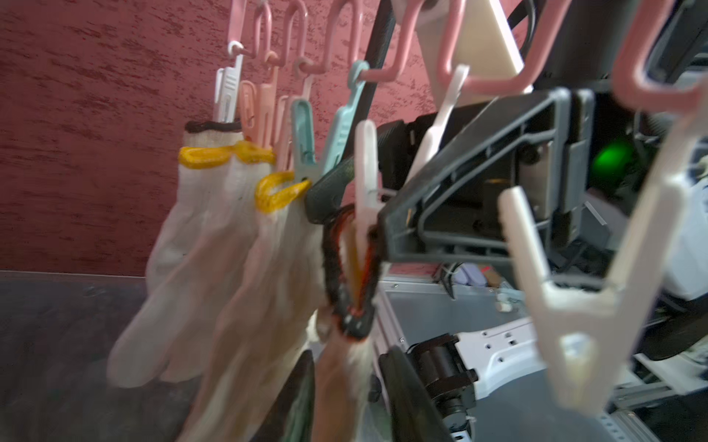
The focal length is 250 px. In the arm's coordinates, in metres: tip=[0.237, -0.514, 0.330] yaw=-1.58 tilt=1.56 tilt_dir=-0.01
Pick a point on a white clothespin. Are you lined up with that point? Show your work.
White clothespin: pixel (364, 172)
Going straight down, the gripper lands at: (351, 359)
Offset right in the image ≈ -0.012 m (measured in the arm's xy plane; from this camera angle, the point appears right of the landing spot)
Offset up in the image ≈ 0.025 m
Image right, in the arm's axes = (cos(yaw), sin(yaw)) = (cos(-1.58), sin(-1.58)) = (-0.009, -1.000)
Image up, in the arm's axes = (-sin(yaw), cos(yaw)) = (1.000, -0.009)
Move = offset right * image right + offset up * image up = -0.012 * (-0.009, -1.000) + 0.025 * (1.000, -0.009) = (0.025, 0.012) m
Goal = tip + move = (0.237, -0.514) + (0.025, 0.012) = (0.262, -0.502) m
Distance to move = sqrt(0.025^2 + 0.012^2) = 0.028 m
Lined up (within 0.02 m)? 0.028 >= 0.02, so no
